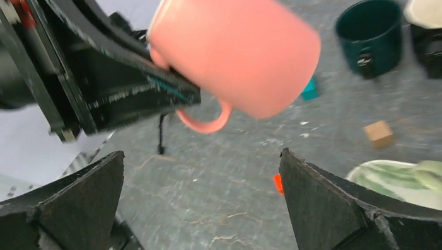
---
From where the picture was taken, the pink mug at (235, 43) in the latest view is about 6.6 inches away.
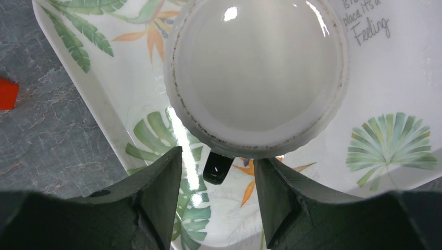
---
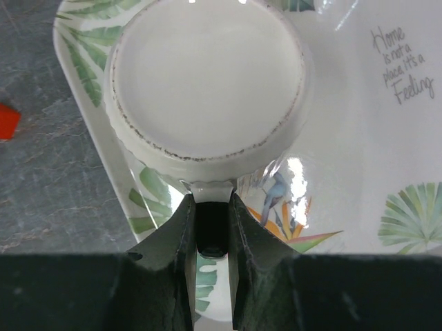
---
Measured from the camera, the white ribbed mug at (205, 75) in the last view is 4.4 inches away.
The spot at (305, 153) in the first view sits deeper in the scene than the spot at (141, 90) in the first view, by 9.7 inches.
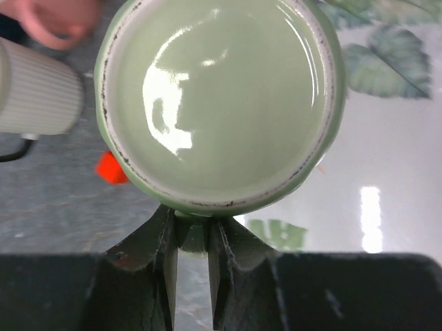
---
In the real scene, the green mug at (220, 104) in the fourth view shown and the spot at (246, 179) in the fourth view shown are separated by 1.0 inches, point to point.
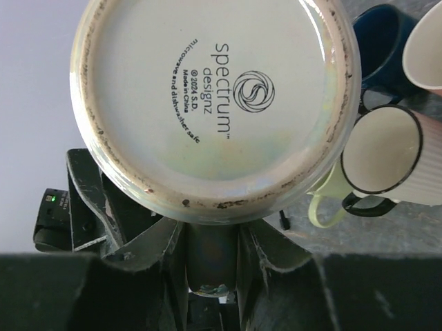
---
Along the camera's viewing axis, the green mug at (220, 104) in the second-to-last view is 3.4 inches out.
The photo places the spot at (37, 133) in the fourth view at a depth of 12.2 inches.
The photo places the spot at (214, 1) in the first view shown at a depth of 6.2 inches.
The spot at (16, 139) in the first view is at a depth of 27.1 inches.
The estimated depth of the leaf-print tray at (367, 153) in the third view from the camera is 8.8 inches.
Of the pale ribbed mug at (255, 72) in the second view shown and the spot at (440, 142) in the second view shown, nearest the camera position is the pale ribbed mug at (255, 72) in the second view shown.
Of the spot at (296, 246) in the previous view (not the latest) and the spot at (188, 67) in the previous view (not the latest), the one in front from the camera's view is the spot at (188, 67) in the previous view (not the latest).
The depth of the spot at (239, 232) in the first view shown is 16.8 inches.
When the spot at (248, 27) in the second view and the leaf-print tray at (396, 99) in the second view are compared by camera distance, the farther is the leaf-print tray at (396, 99) in the second view.
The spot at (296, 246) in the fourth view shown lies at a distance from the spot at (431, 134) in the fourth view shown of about 5.2 inches.
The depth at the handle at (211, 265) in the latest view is 4.2 inches.
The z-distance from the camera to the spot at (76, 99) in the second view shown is 8.4 inches.
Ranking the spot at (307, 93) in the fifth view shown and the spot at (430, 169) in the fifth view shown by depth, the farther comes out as the spot at (430, 169) in the fifth view shown.
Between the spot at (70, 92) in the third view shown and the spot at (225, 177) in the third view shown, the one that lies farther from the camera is the spot at (70, 92) in the third view shown.
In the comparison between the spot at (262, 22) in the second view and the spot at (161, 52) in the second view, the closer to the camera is the spot at (262, 22) in the second view.
